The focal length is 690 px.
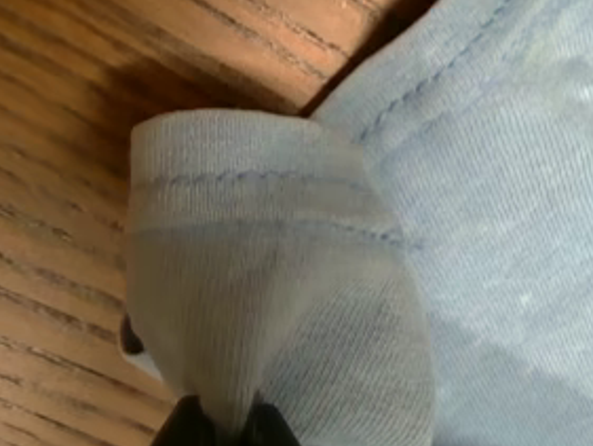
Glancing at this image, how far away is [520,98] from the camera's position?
0.12m

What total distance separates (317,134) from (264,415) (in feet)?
0.16

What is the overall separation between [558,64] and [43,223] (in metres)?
0.09

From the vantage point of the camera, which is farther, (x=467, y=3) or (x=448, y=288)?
(x=448, y=288)

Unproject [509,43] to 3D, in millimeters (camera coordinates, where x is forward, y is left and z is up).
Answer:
(118, -36, 30)

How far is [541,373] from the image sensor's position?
142 millimetres

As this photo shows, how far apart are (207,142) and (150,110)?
0.01m

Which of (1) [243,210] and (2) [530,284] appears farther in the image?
(2) [530,284]

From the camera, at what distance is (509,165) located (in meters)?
0.13

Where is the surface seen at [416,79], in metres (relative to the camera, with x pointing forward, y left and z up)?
(0.118, -0.020, 0.024)

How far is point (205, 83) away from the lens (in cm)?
11.1

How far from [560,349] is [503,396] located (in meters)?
0.01

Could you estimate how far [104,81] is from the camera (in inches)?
4.23

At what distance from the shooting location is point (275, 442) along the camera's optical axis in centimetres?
7.9

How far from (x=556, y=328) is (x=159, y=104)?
88 millimetres

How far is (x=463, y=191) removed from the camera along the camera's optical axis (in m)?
0.13

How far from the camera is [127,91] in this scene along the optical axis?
109mm

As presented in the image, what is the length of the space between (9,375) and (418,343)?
0.254 feet

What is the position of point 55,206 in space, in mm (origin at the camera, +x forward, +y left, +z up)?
(113, 41, 3)

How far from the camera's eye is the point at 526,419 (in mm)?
145
